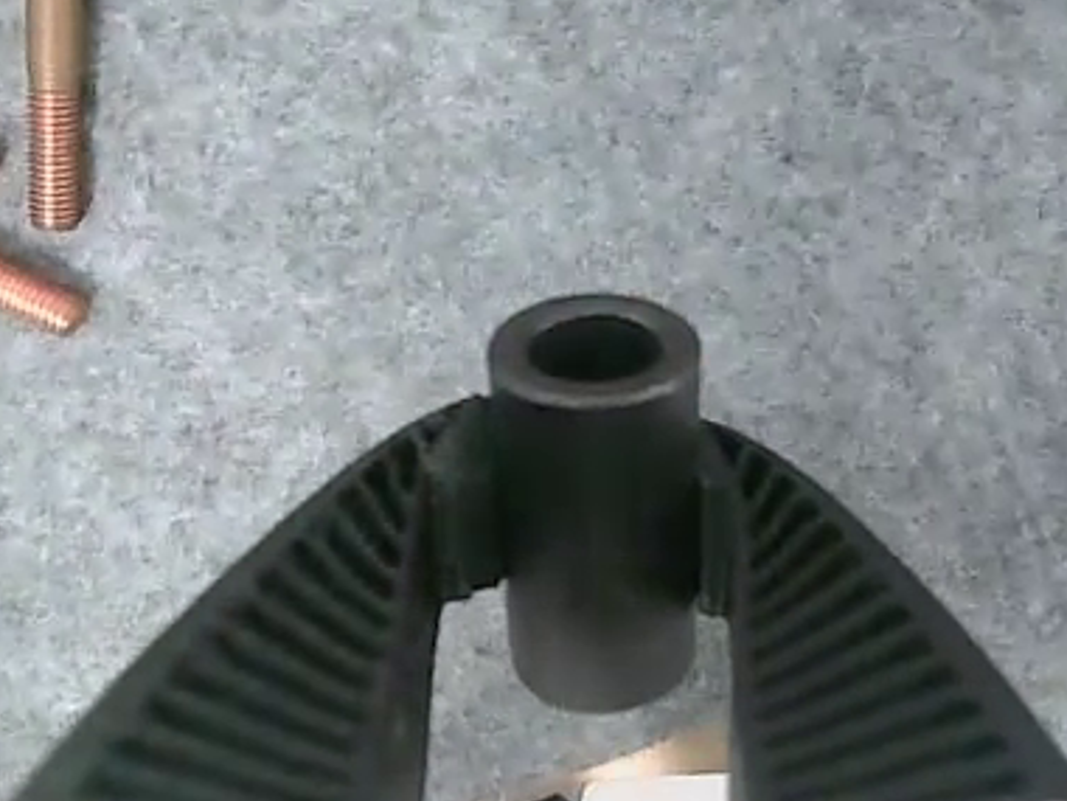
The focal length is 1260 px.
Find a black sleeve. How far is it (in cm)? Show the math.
Location: (593, 538)
Opposite edges: (561, 298), (587, 713)
Size in pixels = √((587 - 561)² + (713 - 298)²) = 416 px
Actual size ≈ 4.3 cm
Distance from the camera = focal length × actual size / size in pixels = 1260 × 4.3 / 416 = 13.0 cm
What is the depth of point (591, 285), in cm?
24.9
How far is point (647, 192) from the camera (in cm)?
24.5
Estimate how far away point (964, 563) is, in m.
0.256
